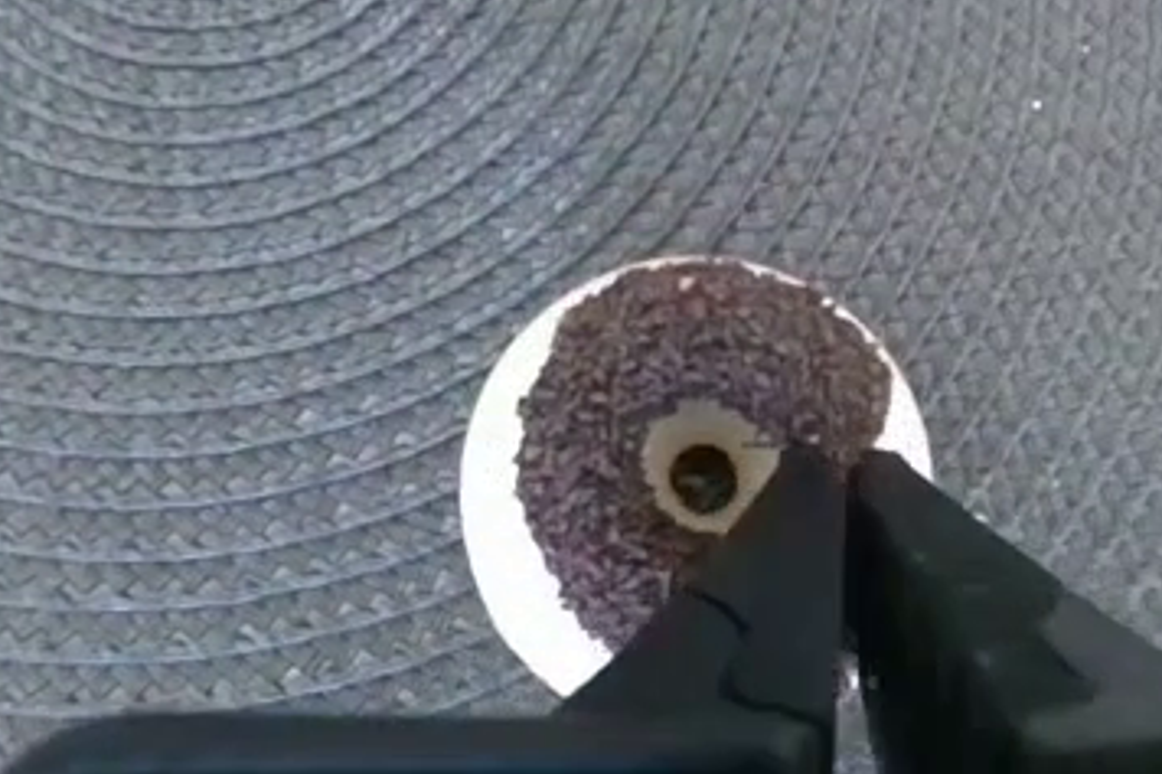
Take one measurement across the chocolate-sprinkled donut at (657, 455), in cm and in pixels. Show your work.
Physical size ≈ 4.1 cm
Edges: (530, 528), (820, 300)
Size in pixels = √((820 - 530)² + (528 - 300)²) = 369 px
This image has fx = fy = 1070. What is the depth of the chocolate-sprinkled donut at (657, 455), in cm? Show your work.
Distance from the camera = focal length × physical size / size in pixels = 1070 × 4.1 / 369 = 11.9 cm
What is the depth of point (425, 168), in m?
0.130
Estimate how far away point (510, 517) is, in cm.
11.5
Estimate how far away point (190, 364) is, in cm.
12.2
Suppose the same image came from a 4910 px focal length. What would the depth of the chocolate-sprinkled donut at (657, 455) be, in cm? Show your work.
Distance from the camera = focal length × physical size / size in pixels = 4910 × 4.1 / 369 = 54.6 cm
